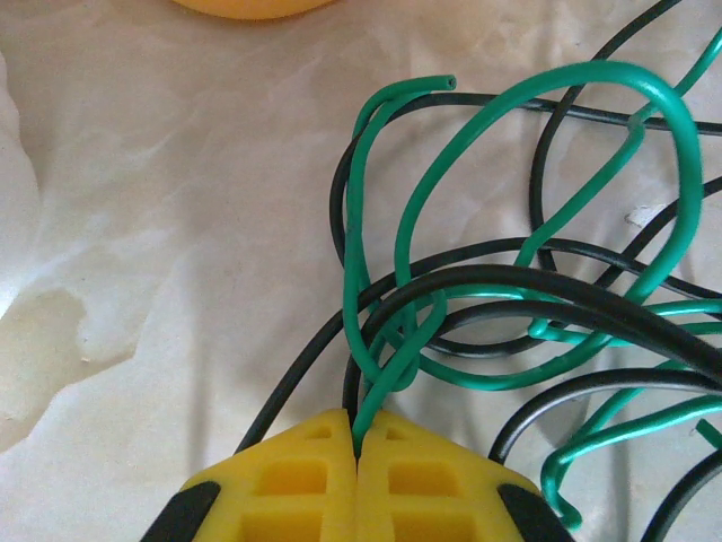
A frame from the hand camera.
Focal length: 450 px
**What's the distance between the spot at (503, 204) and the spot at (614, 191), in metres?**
about 0.033 metres

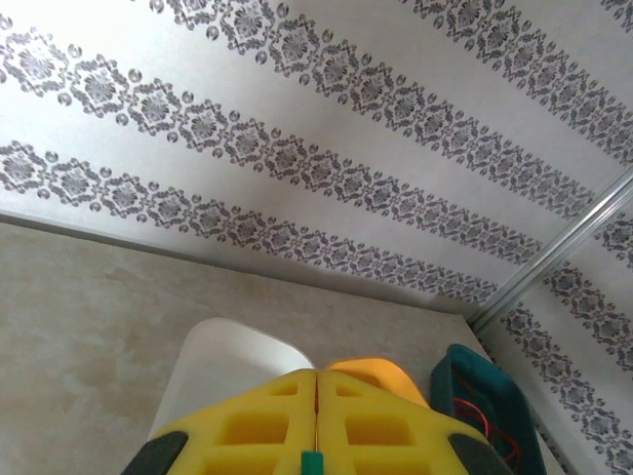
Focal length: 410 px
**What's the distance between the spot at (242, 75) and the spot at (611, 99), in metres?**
about 0.592 metres

